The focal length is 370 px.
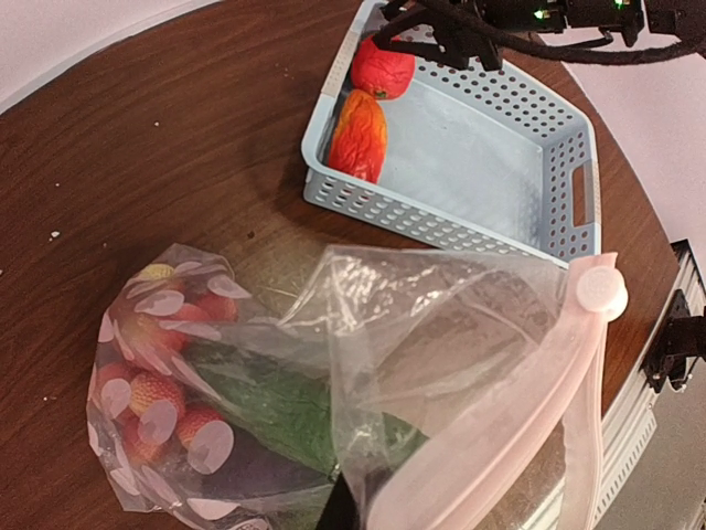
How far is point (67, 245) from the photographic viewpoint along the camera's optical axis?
25.1 cm

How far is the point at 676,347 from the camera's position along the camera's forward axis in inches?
17.01

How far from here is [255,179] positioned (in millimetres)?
314

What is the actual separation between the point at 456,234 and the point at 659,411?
488mm

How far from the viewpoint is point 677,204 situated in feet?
1.669

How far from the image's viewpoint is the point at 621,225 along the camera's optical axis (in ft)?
1.544

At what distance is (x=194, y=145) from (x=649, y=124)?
682 mm

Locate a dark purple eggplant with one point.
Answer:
[236,474]

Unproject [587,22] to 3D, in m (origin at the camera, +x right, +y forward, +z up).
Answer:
(0.153, 0.180, 0.173)

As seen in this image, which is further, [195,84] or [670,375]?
[670,375]

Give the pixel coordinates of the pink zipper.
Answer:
[531,410]

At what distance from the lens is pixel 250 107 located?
324 mm

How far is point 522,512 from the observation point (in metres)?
0.333

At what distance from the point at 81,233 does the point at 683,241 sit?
926mm

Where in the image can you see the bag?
[363,332]

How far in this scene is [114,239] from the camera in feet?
0.873

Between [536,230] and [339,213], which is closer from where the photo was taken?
[339,213]

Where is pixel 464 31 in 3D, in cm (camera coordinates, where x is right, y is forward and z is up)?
(6.9, 21.0, 16.7)

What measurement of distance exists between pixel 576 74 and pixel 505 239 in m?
0.477

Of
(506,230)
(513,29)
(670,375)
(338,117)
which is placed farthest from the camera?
(670,375)
